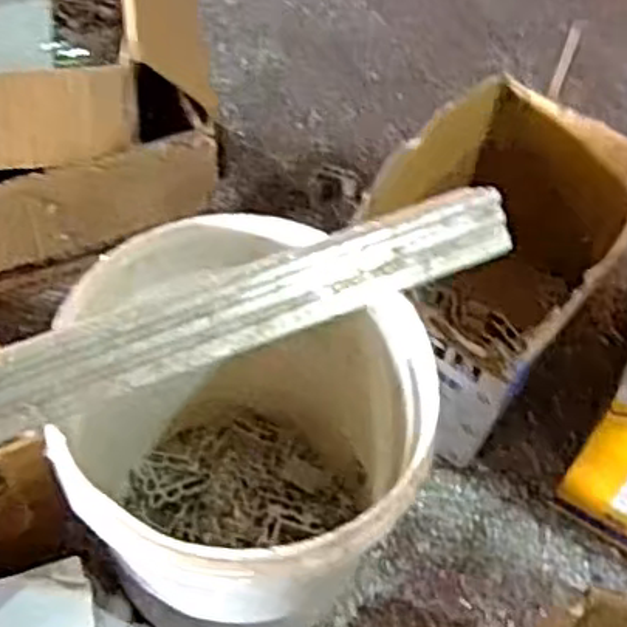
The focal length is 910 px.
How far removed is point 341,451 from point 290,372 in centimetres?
10.0

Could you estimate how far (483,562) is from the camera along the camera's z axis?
943 millimetres

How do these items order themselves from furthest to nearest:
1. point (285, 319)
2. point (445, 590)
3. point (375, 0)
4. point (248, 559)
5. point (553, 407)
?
point (375, 0) > point (553, 407) > point (445, 590) > point (285, 319) > point (248, 559)

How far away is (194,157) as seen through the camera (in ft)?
3.285

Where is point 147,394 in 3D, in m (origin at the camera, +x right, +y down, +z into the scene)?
(-0.176, 0.085, 0.960)

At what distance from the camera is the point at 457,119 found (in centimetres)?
98.4

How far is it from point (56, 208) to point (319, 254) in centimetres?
41.0

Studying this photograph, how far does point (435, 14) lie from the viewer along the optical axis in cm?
150.7

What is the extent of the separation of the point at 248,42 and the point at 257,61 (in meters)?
0.052

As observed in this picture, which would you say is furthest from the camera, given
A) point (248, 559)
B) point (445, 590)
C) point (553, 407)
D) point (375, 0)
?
point (375, 0)

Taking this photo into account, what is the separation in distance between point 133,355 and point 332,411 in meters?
0.359

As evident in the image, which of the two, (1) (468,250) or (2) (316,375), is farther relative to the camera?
(2) (316,375)

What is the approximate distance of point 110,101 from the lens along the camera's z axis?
93.1cm

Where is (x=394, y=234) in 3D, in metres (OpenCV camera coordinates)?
(0.063, -0.062, 0.712)

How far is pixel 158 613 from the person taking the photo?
2.911 ft

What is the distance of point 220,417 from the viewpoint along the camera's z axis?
38.47 inches

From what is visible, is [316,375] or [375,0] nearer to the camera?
[316,375]

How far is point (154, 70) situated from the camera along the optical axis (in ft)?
3.139

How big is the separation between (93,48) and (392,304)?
0.533 meters

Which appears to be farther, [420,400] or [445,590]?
[445,590]

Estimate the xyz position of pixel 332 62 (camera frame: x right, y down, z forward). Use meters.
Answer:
(0.028, -0.382, 1.390)

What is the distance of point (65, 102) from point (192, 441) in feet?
1.220

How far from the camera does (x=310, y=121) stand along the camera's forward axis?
1338 millimetres
